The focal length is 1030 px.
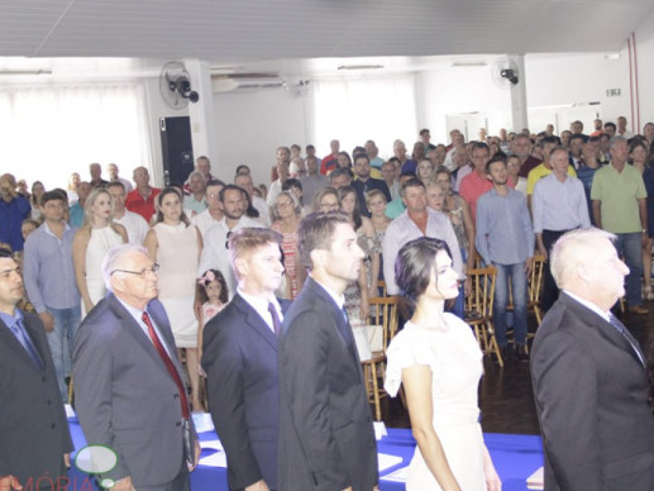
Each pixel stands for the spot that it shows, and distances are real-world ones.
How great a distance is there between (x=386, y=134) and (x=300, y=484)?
19.0 metres

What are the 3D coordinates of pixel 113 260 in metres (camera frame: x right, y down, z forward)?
(-0.75, 0.05, 3.67)

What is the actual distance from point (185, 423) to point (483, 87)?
60.1ft

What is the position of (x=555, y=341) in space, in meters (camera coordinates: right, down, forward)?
(0.61, 0.26, 2.72)

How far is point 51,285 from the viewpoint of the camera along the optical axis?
24.0 feet

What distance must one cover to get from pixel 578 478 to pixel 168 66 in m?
11.0

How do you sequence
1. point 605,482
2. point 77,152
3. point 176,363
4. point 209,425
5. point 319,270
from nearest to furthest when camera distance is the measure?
point 605,482, point 319,270, point 176,363, point 209,425, point 77,152

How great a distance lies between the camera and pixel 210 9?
38.4 feet

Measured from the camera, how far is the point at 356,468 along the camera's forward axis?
10.4 feet

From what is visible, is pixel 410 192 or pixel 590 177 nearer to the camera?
pixel 410 192

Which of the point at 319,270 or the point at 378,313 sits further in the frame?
the point at 378,313

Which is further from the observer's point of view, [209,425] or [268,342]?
[209,425]

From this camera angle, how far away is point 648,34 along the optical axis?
18.8m

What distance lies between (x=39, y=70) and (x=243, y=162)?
5450 millimetres

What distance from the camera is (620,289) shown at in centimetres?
281

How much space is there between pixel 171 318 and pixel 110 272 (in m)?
3.40

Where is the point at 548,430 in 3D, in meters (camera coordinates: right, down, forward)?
(0.59, 0.50, 2.71)

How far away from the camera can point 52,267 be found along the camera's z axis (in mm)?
7291

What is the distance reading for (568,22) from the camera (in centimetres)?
1706

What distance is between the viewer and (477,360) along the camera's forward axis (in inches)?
123

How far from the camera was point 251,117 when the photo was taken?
19.5 metres

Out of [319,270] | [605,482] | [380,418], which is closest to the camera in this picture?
[605,482]

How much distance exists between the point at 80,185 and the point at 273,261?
7.68 meters
